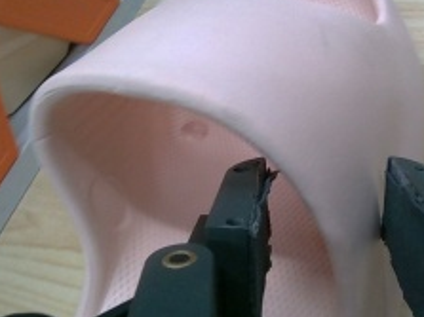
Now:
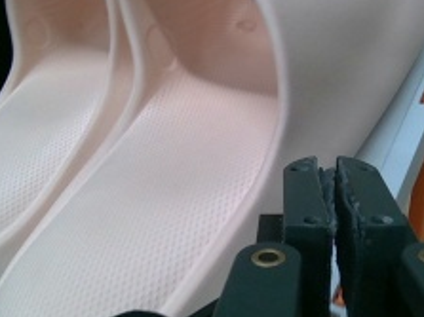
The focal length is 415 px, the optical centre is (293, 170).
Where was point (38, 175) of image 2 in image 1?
out of view
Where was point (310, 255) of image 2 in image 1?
on the gripper
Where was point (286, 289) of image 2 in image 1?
on the gripper
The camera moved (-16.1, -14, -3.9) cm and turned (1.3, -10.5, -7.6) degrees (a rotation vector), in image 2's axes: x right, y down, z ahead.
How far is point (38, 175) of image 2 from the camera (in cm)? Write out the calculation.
Same point in image 1: out of view, so can't triangulate
Depth by eye ~ 17.7 cm
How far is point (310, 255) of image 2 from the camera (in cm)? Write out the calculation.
Same point in image 1: it moves with the camera, so can't triangulate
Depth by eye ~ 7.8 cm
